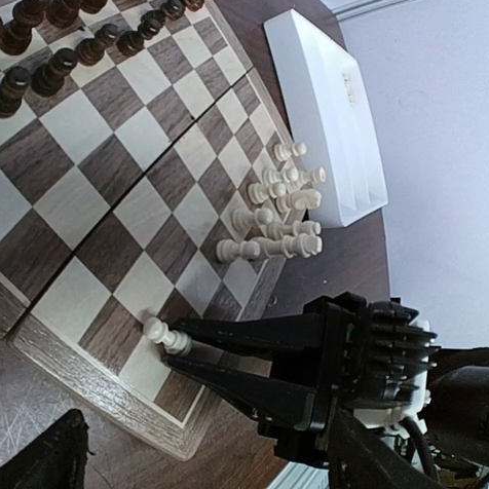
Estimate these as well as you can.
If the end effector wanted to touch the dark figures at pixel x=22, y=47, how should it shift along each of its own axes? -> 0.088 m left, 0.122 m up, 0.091 m forward
